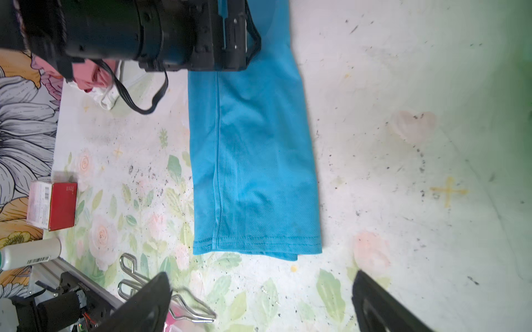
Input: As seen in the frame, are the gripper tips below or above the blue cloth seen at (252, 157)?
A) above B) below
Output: B) below
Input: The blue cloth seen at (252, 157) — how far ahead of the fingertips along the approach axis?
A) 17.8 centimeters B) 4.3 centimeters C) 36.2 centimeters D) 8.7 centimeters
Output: A) 17.8 centimeters
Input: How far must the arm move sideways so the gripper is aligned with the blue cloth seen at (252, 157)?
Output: Left: 1.4 centimeters.
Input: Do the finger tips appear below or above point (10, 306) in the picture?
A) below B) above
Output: B) above
